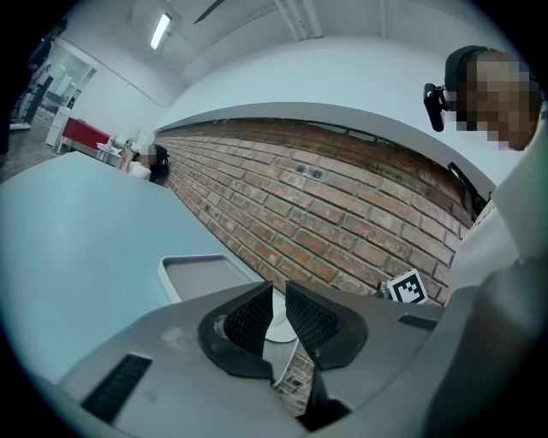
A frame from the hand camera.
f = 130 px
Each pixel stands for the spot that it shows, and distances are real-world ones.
**what is distance between pixel (x=242, y=247) and pixel (x=158, y=262)**
0.318 metres

**what is distance between pixel (x=377, y=142) and pixel (x=224, y=187)**
0.728 metres

**what is distance between pixel (x=181, y=203) and pixel (x=262, y=118)**
0.759 metres

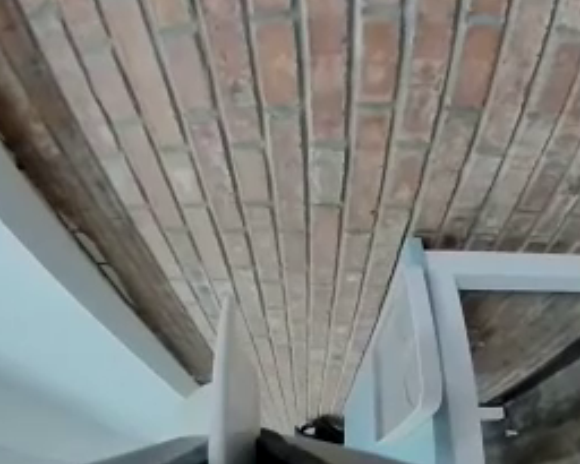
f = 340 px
**what is distance between pixel (x=540, y=408) and pixel (x=254, y=268)**
1.294 metres

**what is distance between pixel (x=173, y=245) and pixel (x=109, y=71)**
0.381 metres

**what is distance between pixel (x=91, y=376) and pixel (x=30, y=107)**
1.163 metres

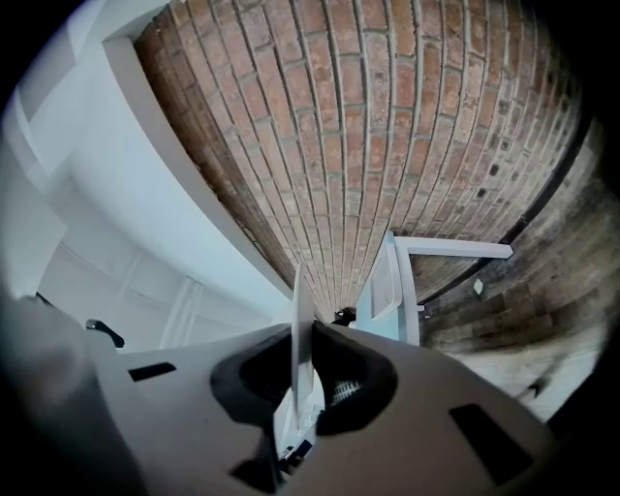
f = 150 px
**what is distance between pixel (x=182, y=265) and pixel (x=257, y=162)**
1.429 metres

**what is distance between pixel (x=428, y=180) and pixel (x=263, y=324)**
4.550 metres

**what is distance between pixel (x=428, y=296) and pixel (x=414, y=139)**
1.393 metres

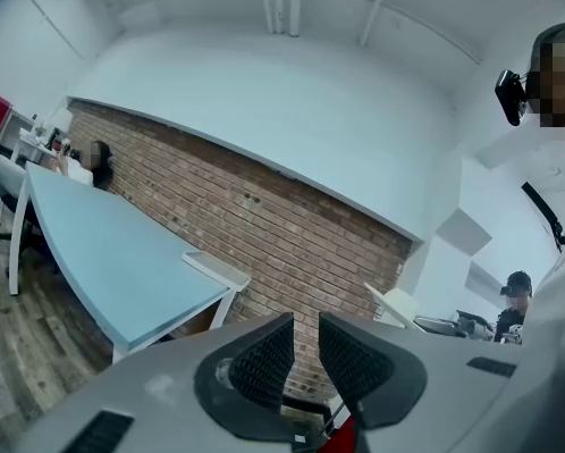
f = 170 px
**what is distance between pixel (x=378, y=341) and pixel (x=431, y=164)**
1.394 metres

**what is distance between pixel (x=280, y=153) and pixel (x=342, y=224)**
0.570 metres

**what is distance between pixel (x=338, y=199) and pixel (x=321, y=148)**
0.327 metres

